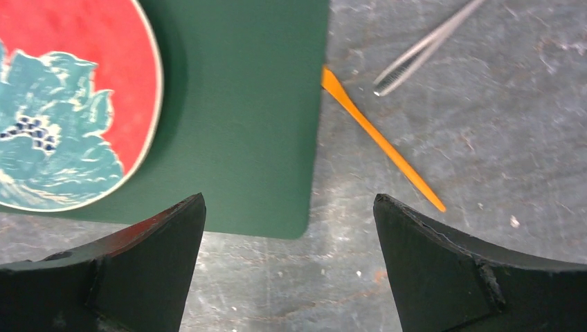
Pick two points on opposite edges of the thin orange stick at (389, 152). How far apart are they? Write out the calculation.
True size ≈ 14.6 cm
Endpoints: (322, 73), (432, 203)
Size in pixels = √((432 - 322)² + (203 - 73)²) = 170 px
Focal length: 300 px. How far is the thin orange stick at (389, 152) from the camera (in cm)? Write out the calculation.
Depth = focal length × true size / size in pixels = 300 × 14.6 / 170 = 25.8 cm
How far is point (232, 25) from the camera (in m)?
0.244
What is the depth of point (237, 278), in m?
0.281
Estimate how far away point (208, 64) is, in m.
0.249
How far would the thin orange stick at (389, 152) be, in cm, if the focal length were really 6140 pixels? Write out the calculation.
Depth = focal length × true size / size in pixels = 6140 × 14.6 / 170 = 527.3 cm
